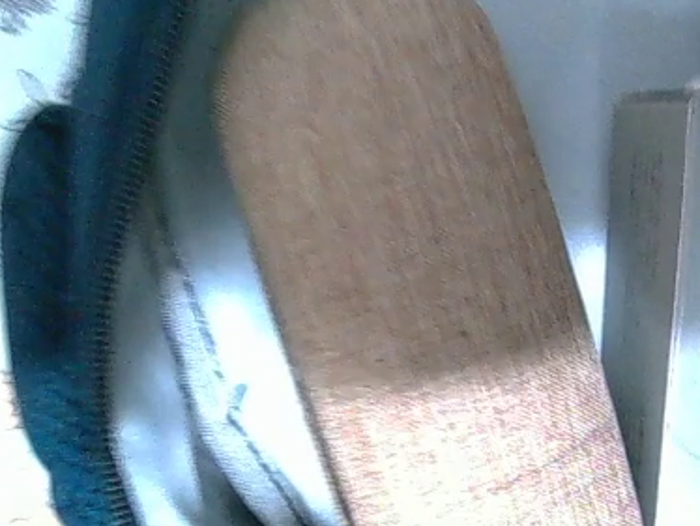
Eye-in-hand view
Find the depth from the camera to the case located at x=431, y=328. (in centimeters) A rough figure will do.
The case located at x=431, y=328 sits about 13 cm away.
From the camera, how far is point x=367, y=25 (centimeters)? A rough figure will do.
The depth is 14 cm.
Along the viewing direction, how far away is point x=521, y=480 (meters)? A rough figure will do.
About 0.13 m.
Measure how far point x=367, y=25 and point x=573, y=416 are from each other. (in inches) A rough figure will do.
Roughly 3 in in a straight line.
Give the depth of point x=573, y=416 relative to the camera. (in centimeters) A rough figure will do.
About 14 cm.
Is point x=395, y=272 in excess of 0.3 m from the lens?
No.
